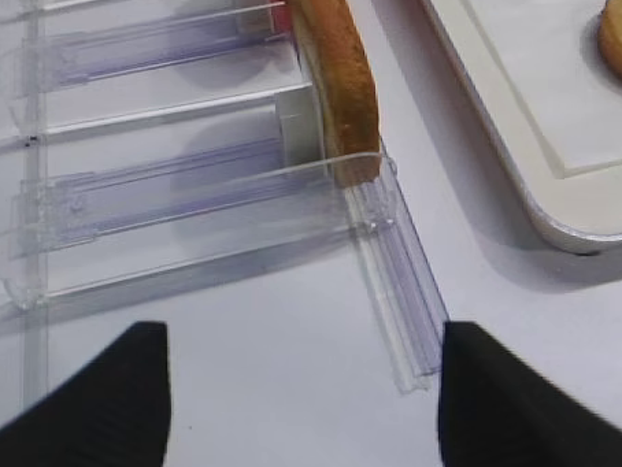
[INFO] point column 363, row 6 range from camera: 414 mm.
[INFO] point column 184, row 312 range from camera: 308 mm.
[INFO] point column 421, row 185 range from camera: 341 mm.
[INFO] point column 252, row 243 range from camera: 326 mm.
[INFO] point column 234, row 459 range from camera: 272 mm.
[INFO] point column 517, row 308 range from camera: 301 mm.
